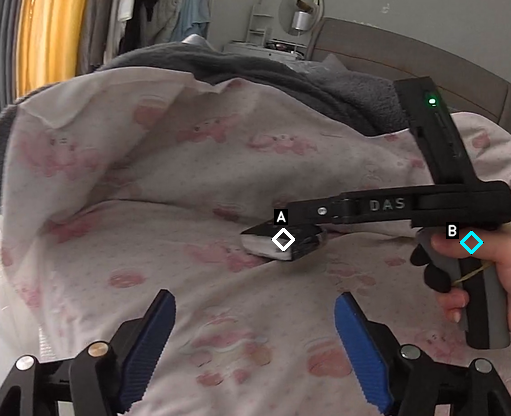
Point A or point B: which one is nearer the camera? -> point B
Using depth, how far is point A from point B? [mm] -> 145 millimeters
